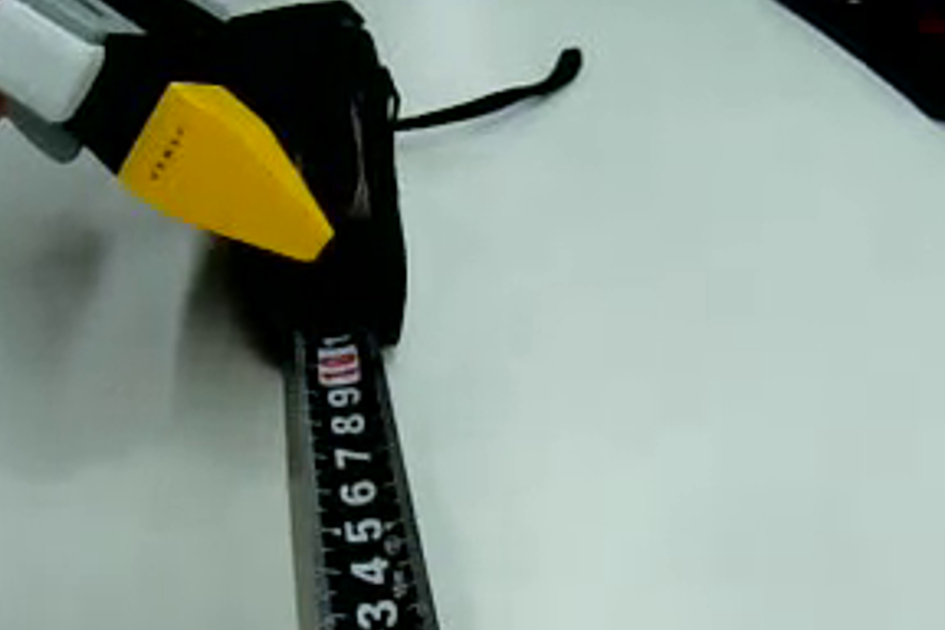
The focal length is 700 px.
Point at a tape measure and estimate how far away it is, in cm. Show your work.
Location: (362, 549)
Edge pixels: (303, 565), (419, 543)
Apparent size = √((419 − 303)² + (565 − 543)²) = 118 px
True size ≈ 2.3 cm
Distance = focal length × true size ÷ apparent size = 700 × 2.3 ÷ 118 = 13.6 cm
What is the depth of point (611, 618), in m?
0.145
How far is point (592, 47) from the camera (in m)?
0.337
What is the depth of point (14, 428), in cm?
19.0
